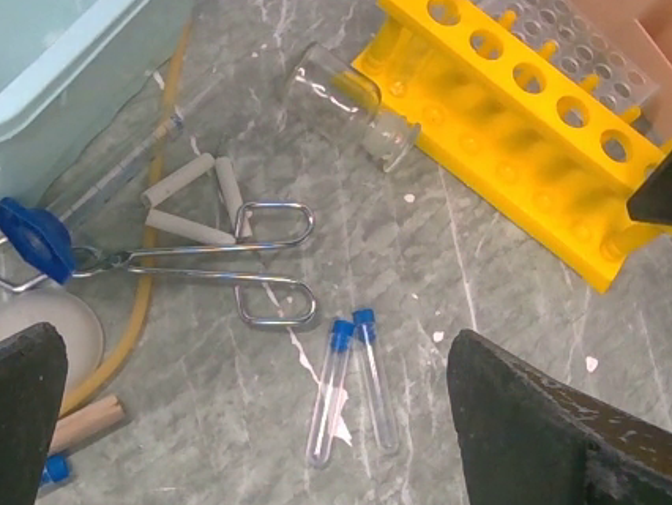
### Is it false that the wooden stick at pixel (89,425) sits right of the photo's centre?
yes

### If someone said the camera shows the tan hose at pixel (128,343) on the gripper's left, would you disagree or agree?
agree

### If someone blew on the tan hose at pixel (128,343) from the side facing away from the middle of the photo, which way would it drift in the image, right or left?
right

